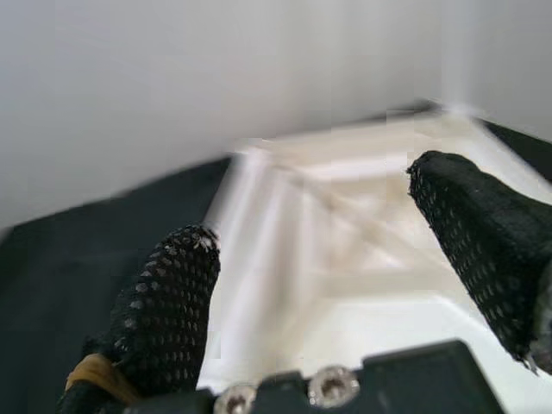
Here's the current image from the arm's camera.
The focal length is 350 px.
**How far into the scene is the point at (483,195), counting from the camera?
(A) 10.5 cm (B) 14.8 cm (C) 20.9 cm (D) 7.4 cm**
(D) 7.4 cm

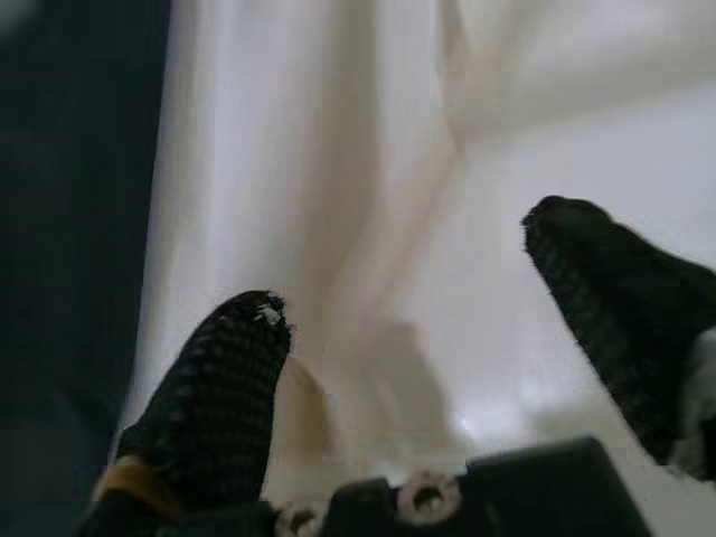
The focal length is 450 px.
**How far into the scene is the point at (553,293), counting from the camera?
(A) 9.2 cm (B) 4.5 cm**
(A) 9.2 cm

